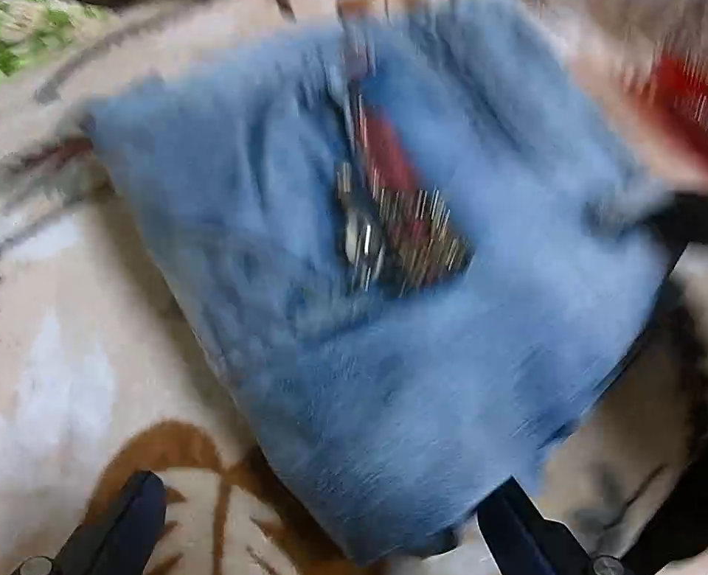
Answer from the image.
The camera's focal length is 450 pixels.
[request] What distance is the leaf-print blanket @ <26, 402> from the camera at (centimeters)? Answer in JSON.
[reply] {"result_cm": 14.0}
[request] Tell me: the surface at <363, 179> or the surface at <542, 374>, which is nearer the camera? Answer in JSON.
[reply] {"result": "surface at <542, 374>"}
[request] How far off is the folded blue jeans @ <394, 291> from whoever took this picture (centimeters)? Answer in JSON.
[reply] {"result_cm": 11.8}
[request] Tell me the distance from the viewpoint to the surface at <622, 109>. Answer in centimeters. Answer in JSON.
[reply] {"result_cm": 33.2}
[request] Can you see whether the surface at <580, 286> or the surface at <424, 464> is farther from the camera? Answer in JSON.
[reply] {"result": "surface at <580, 286>"}
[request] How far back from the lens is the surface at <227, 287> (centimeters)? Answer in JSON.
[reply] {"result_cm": 12.6}
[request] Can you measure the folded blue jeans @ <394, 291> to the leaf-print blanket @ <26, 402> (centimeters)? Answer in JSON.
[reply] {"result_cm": 14.8}
